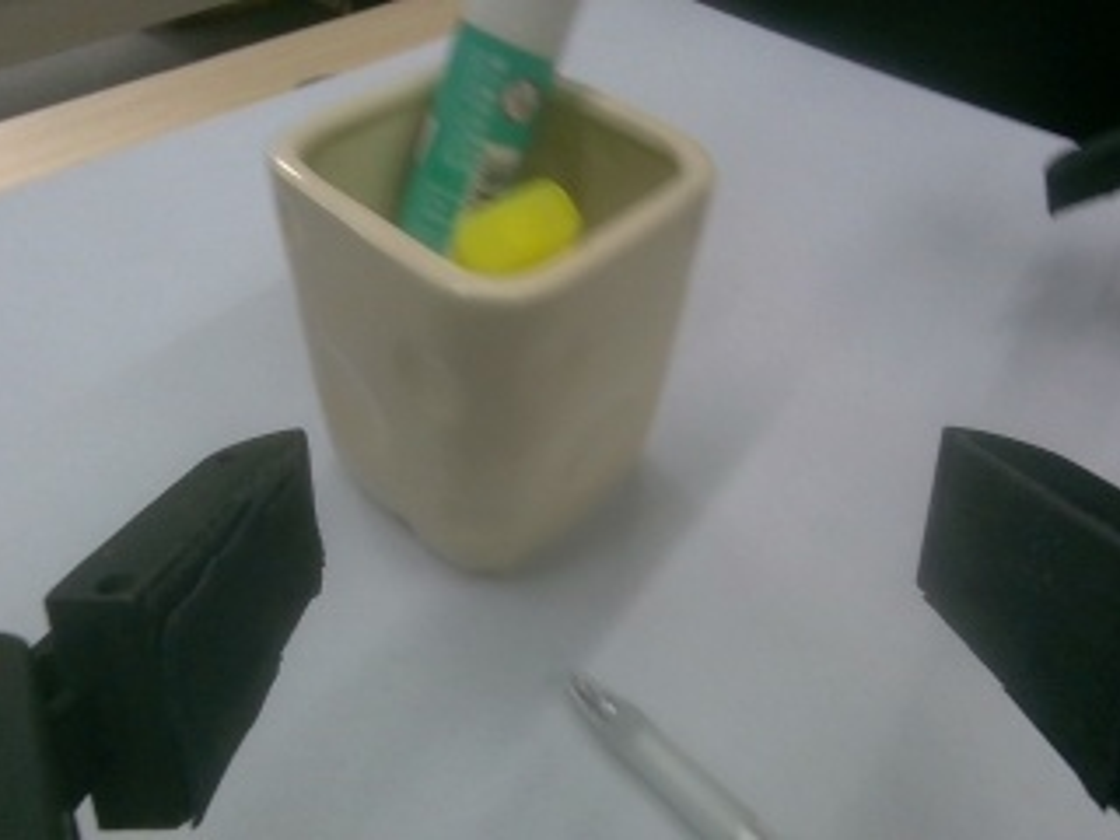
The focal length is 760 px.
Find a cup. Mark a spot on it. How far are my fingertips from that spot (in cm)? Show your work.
Where the fingertips would meet: pixel (611, 471), depth ≈ 11.4 cm
Cup: pixel (488, 376), depth ≈ 15.2 cm
Ahead = object depth - fingertip depth = 15.2 - 11.4 = 3.8 cm
Right of the fingertips ≈ -2.1 cm
Down from the fingertips ≈ -1.6 cm
Straight-line distance = √(ahead² + right² + down²) = √(3.8² + (-2.1)² + (-1.6)²) = 4.6 cm
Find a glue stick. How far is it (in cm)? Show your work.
Position in the image: (498, 82)
Opposite edges: (436, 101), (531, 135)
Apparent size = √((531 - 436)² + (135 - 101)²) = 101 px
Real size ≈ 2.4 cm
Distance = focal length × real size / apparent size = 760 × 2.4 / 101 = 18.1 cm
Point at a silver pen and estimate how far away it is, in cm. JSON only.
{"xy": [701, 803], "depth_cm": 17.6}
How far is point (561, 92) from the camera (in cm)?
19.2
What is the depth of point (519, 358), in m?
0.150
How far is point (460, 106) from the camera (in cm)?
17.8
